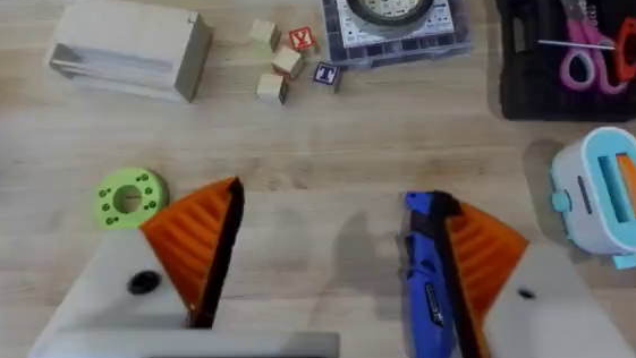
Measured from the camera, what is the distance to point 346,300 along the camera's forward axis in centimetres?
50.6

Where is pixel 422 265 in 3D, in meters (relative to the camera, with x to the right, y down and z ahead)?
(0.119, 0.099, 0.472)

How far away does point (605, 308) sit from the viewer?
481 millimetres

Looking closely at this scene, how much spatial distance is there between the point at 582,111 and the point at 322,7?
1.170 feet

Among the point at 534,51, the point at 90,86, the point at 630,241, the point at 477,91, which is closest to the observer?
the point at 630,241

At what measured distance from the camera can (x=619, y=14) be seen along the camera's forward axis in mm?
485

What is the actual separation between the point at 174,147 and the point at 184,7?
0.712 ft

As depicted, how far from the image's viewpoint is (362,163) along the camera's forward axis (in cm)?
54.2

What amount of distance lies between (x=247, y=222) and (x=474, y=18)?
1.386 feet

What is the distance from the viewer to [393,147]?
54.4 cm

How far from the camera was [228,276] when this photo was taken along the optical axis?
20.61 inches

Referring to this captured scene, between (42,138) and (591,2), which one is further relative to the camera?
(42,138)

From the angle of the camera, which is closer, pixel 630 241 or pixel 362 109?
pixel 630 241

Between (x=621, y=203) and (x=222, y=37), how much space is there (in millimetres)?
537

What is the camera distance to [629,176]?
0.422 m

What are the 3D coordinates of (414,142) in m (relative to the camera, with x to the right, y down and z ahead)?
(0.127, -0.049, 0.543)

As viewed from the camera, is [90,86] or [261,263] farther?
[90,86]

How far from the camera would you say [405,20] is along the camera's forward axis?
517 mm

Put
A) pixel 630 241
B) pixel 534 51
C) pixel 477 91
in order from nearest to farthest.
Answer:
pixel 630 241 → pixel 534 51 → pixel 477 91

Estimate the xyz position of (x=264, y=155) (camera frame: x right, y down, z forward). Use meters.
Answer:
(-0.071, -0.031, 0.555)

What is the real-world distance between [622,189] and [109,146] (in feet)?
2.043

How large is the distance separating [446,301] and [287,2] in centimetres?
46.0

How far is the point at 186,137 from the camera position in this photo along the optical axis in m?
0.569
